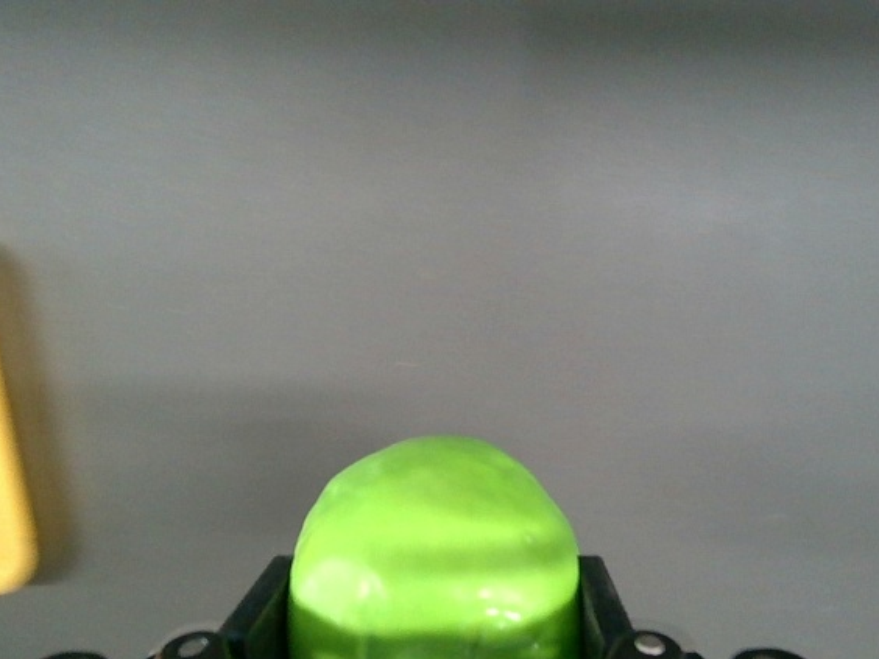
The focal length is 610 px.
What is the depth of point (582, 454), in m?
0.432
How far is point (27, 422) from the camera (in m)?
0.440
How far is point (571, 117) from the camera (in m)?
0.389
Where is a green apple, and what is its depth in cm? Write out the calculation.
Pixel: (435, 603)
Edges: (290, 592), (575, 592)
Size in pixels = 575 - 290 = 285 px
True size ≈ 6.5 cm
Depth = focal length * true size / size in pixels = 610 * 6.5 / 285 = 13.9 cm
